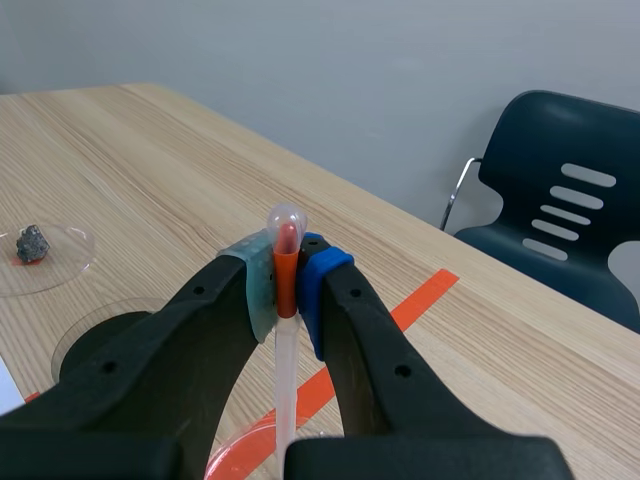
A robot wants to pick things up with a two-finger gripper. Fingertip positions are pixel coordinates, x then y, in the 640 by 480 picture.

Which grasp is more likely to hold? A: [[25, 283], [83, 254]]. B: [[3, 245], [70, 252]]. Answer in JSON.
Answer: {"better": "B", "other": "misses"}

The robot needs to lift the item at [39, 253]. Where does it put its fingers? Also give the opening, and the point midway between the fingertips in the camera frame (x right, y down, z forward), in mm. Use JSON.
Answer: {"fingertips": [[2, 260], [63, 244]], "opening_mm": 42, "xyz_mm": [-241, 12, 319]}

